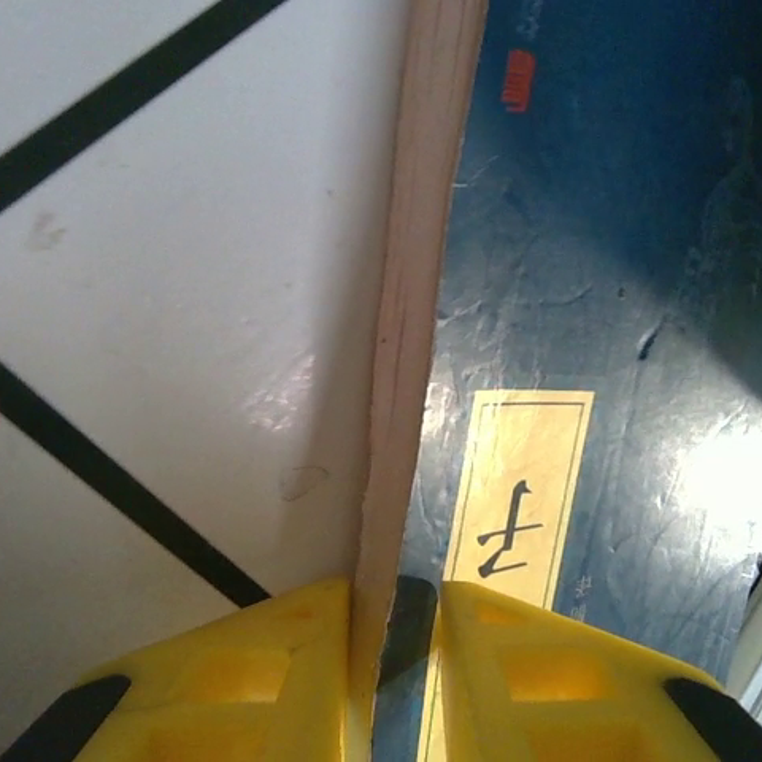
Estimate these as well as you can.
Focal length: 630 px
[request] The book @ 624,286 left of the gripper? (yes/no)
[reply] No
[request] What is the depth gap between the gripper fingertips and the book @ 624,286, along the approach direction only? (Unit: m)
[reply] 0.035
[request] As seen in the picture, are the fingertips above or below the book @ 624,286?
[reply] Below
